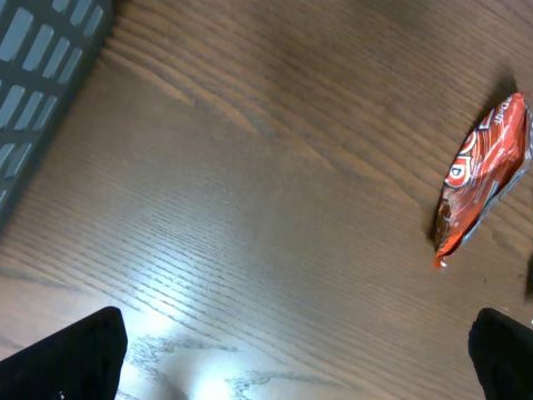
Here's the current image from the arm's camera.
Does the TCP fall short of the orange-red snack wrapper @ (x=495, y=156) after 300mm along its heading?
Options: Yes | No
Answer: No
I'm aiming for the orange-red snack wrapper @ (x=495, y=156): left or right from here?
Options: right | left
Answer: right
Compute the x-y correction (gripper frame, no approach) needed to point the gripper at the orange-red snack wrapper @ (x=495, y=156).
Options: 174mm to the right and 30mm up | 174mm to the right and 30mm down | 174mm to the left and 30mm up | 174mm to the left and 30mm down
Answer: 174mm to the right and 30mm down
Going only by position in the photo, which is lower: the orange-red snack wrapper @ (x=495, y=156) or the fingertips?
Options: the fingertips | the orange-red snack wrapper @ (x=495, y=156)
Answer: the fingertips
